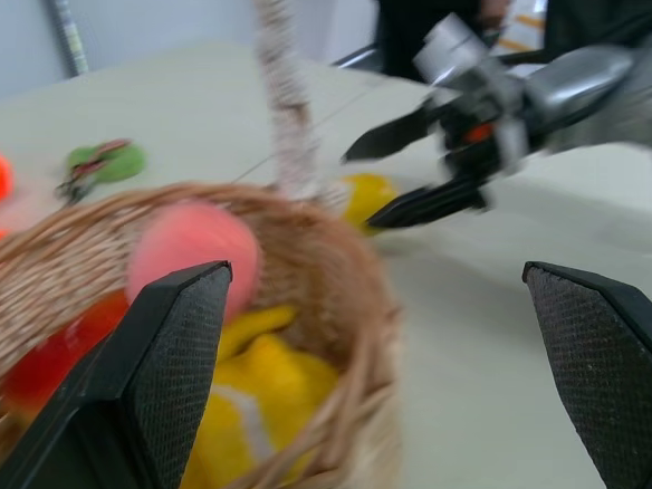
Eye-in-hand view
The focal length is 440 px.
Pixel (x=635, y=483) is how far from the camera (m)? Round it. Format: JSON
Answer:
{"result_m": 0.06}
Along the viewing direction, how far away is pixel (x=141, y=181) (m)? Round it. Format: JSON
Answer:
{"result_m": 0.44}
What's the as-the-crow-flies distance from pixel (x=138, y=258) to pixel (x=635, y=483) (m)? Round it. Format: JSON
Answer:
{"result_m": 0.21}
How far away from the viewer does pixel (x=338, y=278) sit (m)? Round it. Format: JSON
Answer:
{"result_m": 0.21}
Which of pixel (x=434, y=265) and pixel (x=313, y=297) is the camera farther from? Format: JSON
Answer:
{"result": "pixel (x=434, y=265)"}
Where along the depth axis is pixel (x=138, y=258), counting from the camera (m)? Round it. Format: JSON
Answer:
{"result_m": 0.22}
